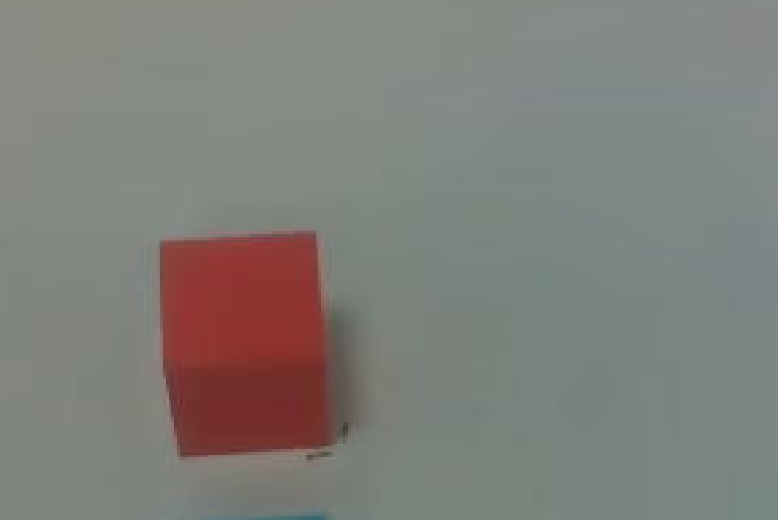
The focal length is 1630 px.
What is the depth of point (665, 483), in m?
0.426
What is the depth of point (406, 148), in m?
0.495
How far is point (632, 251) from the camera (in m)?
0.472
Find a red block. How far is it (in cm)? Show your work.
Position in the image: (246, 325)
Opposite edges: (238, 236), (251, 451)
Apparent size = sqrt((251 - 238)**2 + (451 - 236)**2) = 215 px
Actual size ~ 5.5 cm
Distance = focal length * actual size / apparent size = 1630 * 5.5 / 215 = 41.7 cm
